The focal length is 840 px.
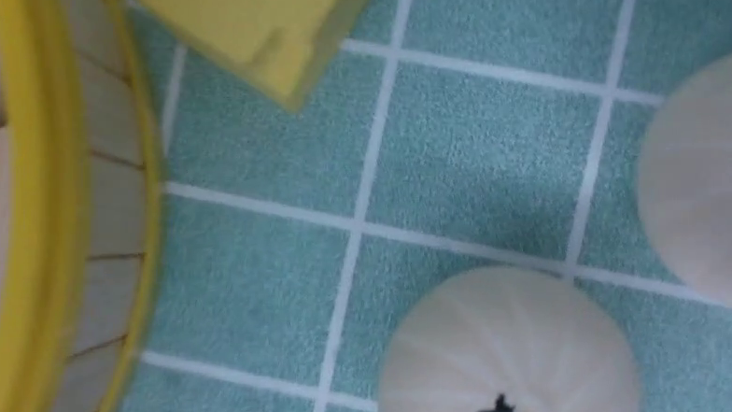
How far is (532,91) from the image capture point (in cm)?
19.8

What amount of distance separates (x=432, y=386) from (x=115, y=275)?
67mm

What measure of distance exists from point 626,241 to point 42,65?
0.424 ft

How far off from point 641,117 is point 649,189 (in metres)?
0.026

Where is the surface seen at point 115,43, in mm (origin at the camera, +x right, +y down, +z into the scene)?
(-54, -35, 183)

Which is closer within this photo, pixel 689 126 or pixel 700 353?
pixel 689 126

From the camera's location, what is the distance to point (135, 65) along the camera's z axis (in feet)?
0.623

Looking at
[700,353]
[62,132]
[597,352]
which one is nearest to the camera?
[62,132]

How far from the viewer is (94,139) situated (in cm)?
15.5

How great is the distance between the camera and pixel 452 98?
0.652 ft

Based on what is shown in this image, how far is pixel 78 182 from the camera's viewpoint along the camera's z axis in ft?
0.460

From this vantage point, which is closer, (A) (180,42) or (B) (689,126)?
(B) (689,126)

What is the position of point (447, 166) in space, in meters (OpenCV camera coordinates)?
(0.019, -0.009, 0.198)

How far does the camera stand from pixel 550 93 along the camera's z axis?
0.198 meters

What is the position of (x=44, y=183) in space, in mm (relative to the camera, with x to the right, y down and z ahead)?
(-52, -4, 133)

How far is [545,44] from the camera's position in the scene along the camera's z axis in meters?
0.199

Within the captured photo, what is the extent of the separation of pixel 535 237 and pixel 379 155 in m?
0.040

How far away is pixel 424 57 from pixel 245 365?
8.3 centimetres

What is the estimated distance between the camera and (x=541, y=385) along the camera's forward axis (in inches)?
6.30

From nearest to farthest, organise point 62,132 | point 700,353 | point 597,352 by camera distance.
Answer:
point 62,132 < point 597,352 < point 700,353

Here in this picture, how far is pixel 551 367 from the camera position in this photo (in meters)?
0.160

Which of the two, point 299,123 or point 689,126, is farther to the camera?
point 299,123

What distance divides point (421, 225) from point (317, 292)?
2.9 centimetres
